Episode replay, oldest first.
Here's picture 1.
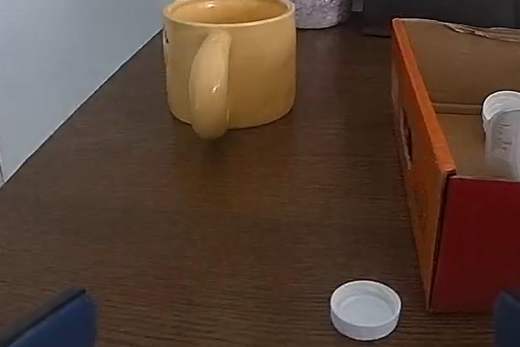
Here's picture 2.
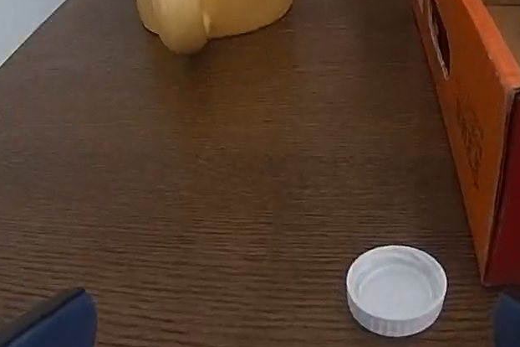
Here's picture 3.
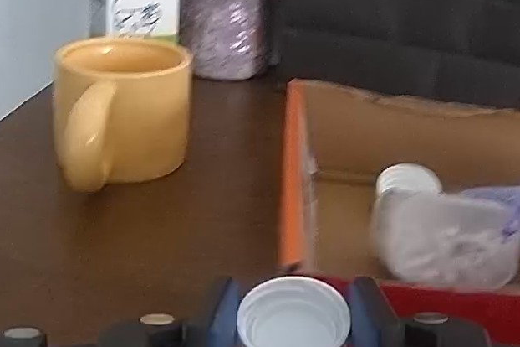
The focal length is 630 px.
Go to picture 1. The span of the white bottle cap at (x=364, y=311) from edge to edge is 3.0cm.
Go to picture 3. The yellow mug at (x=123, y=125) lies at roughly 38.3cm from the camera.
